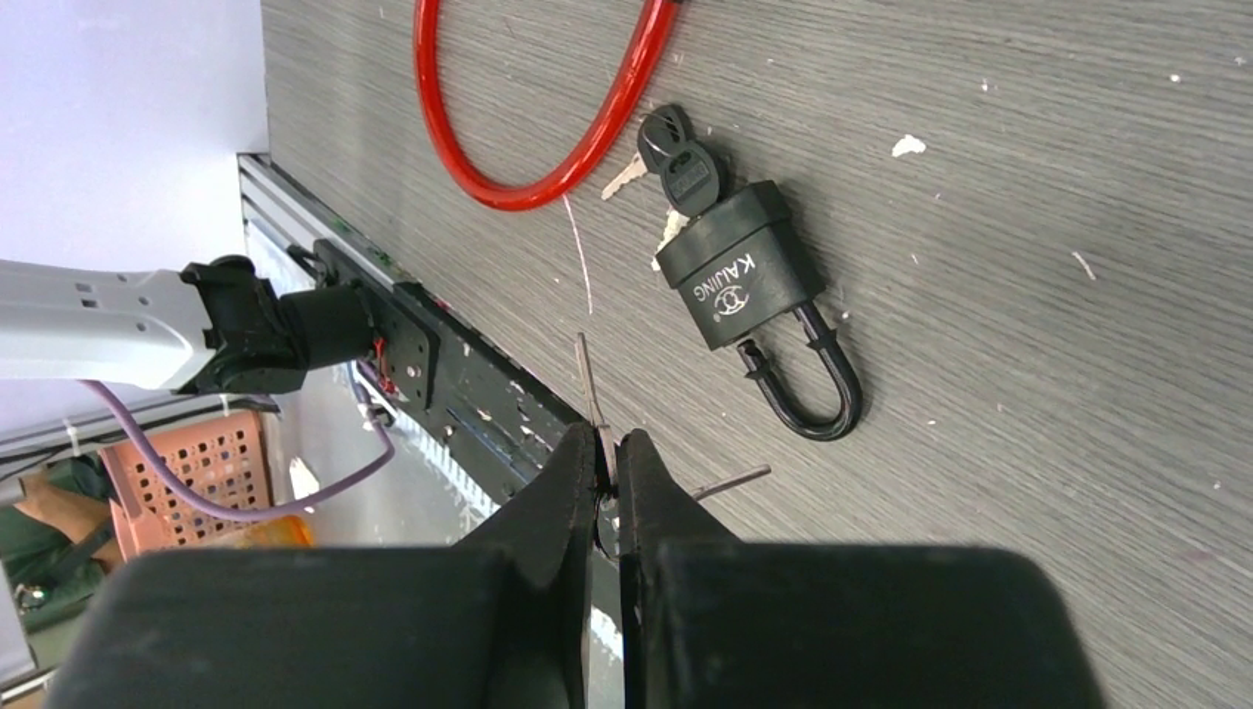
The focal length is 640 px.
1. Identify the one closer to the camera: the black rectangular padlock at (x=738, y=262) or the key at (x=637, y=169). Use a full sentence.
Of the black rectangular padlock at (x=738, y=262) and the key at (x=637, y=169), the shallower in depth is the black rectangular padlock.
